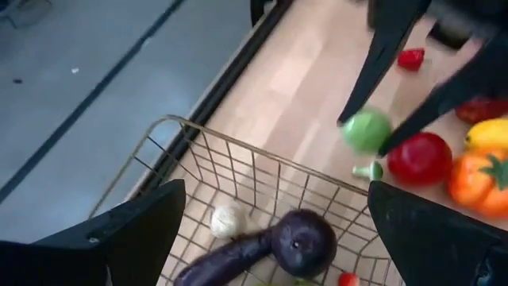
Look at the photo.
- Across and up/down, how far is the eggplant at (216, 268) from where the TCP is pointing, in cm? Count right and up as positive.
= -5.5, -16.8
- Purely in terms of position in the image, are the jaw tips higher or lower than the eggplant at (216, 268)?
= higher
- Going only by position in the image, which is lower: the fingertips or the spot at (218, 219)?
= the spot at (218, 219)
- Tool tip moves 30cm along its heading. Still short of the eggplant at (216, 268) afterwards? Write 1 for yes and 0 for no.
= 0
